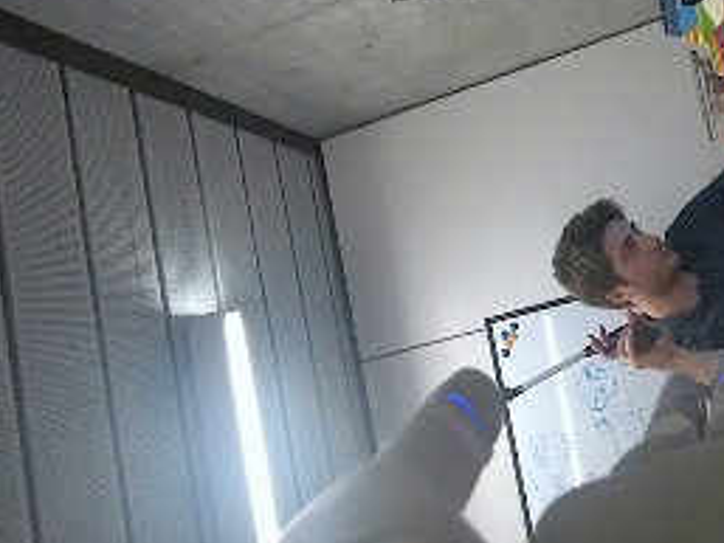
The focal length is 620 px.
the surface at (404, 406) vs the person @ (688, 282) depth delta - 4.4 feet.
the surface at (232, 462) distance from viewpoint - 6.3 feet.
the surface at (52, 57) camera range - 6.3 feet.
deeper of the surface at (147, 333) and the surface at (404, 291) - The surface at (404, 291).
the surface at (500, 339) observed depth - 6.9 feet.
depth at the surface at (471, 212) - 8.0 feet.
straight-line distance the surface at (147, 333) to the surface at (404, 406) - 3.2 feet.
